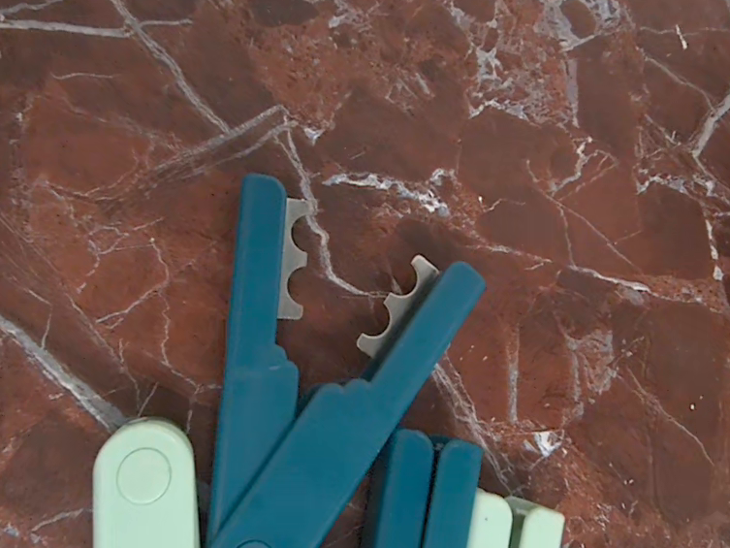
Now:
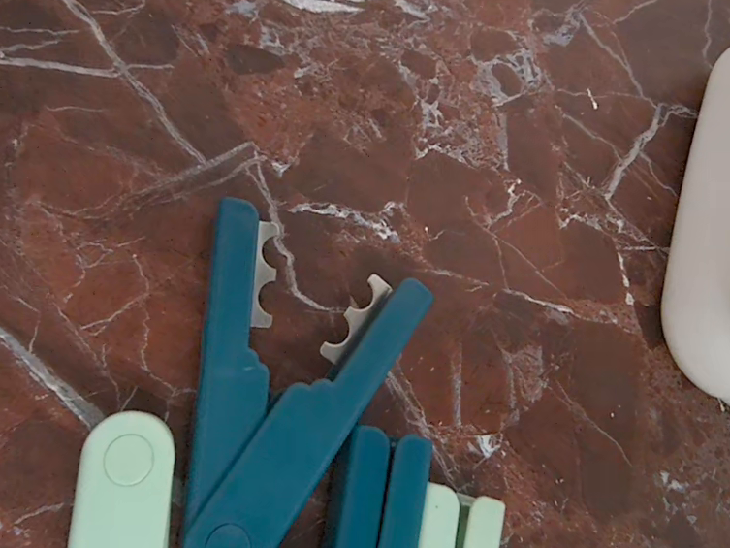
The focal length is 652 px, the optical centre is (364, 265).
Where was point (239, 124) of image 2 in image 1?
[267, 85]
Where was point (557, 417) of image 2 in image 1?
[628, 411]
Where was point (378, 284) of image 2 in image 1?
[423, 266]
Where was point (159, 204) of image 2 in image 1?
[178, 180]
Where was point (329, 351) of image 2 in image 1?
[366, 344]
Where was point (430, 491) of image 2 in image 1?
[479, 500]
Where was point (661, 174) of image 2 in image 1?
out of view
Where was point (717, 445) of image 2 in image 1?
out of view
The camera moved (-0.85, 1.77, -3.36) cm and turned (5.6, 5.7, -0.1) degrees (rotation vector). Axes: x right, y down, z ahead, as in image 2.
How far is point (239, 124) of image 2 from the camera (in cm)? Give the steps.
In image 1: (267, 85)
Lens distortion: small, but non-square pixels can throw off triangulation
Depth ≈ 29.8 cm
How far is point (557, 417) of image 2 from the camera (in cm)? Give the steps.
In image 1: (628, 411)
Lens distortion: small, but non-square pixels can throw off triangulation
Depth ≈ 32.6 cm
